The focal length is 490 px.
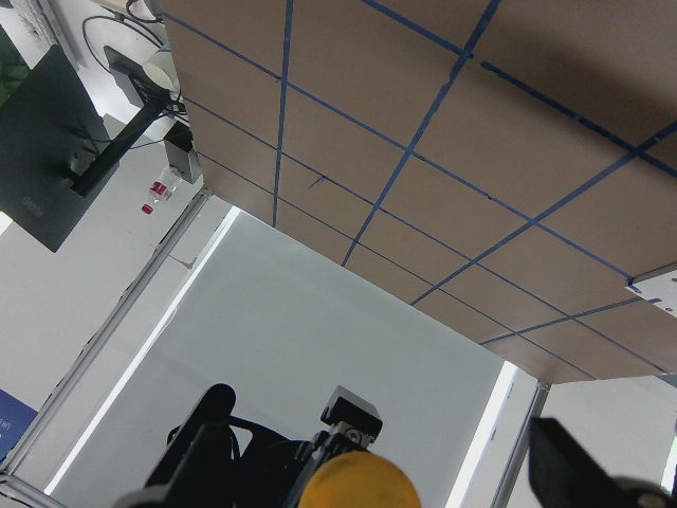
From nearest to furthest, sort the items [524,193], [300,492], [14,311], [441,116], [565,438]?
[565,438] < [300,492] < [441,116] < [524,193] < [14,311]

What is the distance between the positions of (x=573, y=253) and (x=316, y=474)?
772mm

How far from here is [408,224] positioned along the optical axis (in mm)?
1053

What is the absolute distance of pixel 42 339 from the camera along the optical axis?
7.791ft

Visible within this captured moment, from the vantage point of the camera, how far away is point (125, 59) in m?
1.171

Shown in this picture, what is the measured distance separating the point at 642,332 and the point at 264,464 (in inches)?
36.21

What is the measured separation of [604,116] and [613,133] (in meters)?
0.029

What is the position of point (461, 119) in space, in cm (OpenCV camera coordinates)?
(16.6, -18.6, 69.2)

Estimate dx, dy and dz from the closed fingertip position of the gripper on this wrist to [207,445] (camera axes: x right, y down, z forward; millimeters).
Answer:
(-47, -8, -30)

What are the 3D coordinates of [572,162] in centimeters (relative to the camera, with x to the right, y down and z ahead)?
(30.8, -11.9, 66.0)

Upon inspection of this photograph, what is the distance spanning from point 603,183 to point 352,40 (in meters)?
0.393

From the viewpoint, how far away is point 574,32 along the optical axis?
0.500 meters

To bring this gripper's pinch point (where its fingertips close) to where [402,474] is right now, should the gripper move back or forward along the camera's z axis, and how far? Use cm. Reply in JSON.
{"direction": "forward", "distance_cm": 3.4}

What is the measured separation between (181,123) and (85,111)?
0.818 ft

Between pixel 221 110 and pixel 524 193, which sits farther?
pixel 221 110

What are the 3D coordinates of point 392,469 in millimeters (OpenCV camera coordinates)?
(19, 87, 194)

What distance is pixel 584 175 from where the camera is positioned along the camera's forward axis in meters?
0.668

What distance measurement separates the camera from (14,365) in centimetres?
233.6

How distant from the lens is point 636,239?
73.0 centimetres

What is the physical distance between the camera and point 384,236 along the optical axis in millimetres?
1161

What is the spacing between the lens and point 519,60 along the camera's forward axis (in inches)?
22.17

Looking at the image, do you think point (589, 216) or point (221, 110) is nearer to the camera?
point (589, 216)

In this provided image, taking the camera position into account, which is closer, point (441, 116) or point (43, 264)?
point (441, 116)

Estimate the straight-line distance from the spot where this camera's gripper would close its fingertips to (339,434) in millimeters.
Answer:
95

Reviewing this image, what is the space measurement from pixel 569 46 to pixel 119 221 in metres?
2.456

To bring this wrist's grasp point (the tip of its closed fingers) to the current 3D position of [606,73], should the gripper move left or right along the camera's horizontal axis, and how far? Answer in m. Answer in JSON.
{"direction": "right", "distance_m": 0.271}

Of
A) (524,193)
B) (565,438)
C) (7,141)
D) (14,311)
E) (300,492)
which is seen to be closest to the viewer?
(565,438)
